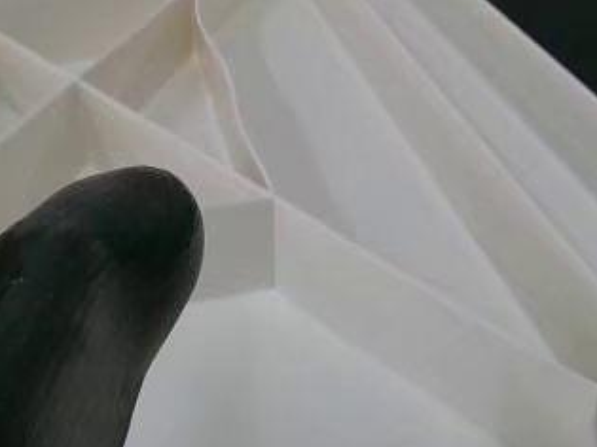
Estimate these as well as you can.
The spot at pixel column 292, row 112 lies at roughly 27 cm from the camera.
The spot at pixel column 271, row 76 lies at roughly 29 cm from the camera.
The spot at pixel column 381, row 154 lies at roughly 25 cm from the camera.
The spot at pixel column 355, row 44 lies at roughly 31 cm from the camera.
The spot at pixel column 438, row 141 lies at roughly 25 cm from the camera.
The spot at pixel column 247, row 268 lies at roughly 21 cm from the camera.
